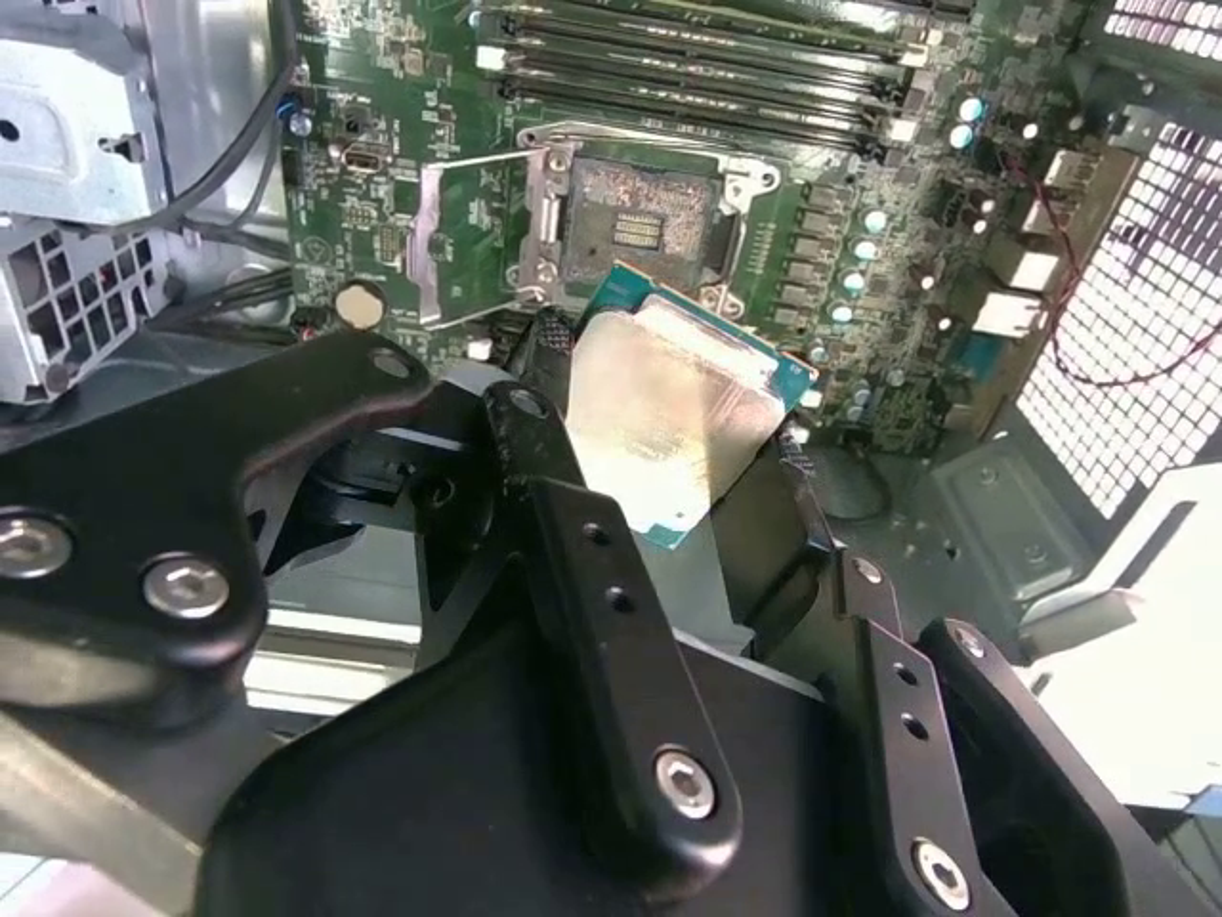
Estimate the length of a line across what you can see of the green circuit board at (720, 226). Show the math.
Actual span ≈ 28.9 cm
Opposite edges: (291, 226), (1005, 226)
Span in pixels = 1005 - 291 = 714 px
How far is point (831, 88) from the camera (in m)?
0.274
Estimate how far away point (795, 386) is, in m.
0.142
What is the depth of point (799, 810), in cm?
7.3
